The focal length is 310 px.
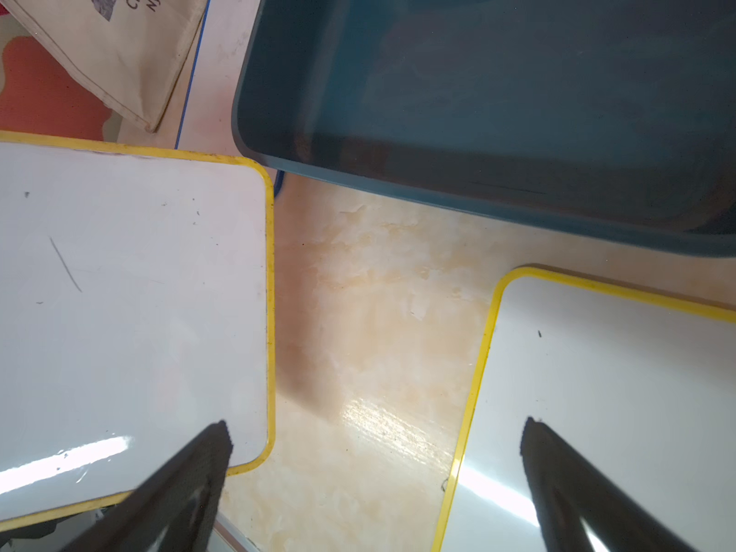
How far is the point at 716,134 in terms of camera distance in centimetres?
16.7

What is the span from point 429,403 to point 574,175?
0.568ft

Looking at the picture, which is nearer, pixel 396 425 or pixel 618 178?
pixel 618 178

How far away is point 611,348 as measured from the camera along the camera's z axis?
181 mm

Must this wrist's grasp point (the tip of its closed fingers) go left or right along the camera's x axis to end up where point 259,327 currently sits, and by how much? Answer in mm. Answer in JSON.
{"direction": "left", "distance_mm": 74}

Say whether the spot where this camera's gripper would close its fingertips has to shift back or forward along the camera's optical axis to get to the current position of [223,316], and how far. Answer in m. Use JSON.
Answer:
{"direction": "forward", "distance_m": 0.105}

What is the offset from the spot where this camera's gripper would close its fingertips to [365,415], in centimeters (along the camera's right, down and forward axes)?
(-0.3, 5.5, 15.3)

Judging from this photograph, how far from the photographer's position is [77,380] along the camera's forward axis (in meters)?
0.173

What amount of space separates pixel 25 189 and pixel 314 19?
26.8 cm

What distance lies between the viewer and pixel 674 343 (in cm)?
16.8

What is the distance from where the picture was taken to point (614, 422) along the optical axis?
0.579 feet

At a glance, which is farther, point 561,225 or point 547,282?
point 547,282

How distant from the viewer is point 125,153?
180mm

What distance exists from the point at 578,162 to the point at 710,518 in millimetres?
188

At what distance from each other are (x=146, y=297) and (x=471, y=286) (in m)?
0.210

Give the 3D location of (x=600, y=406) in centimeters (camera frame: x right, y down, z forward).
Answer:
(13.5, 7.1, 18.0)

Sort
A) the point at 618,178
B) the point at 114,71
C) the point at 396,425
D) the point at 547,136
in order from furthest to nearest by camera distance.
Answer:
the point at 114,71, the point at 396,425, the point at 547,136, the point at 618,178

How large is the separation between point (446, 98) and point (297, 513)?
13.56 inches

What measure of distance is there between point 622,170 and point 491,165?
0.076 metres

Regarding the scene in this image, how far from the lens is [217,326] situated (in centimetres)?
20.0

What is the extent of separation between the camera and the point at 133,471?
0.182m

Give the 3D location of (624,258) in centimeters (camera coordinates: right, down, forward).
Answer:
(15.2, -1.0, 18.2)

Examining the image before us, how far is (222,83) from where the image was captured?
397 millimetres

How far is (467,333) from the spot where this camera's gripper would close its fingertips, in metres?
0.142

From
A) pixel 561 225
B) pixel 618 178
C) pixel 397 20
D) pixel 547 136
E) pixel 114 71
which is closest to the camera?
pixel 561 225

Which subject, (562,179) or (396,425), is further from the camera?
(396,425)

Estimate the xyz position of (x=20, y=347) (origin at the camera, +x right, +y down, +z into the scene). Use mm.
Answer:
(-183, 35, 164)
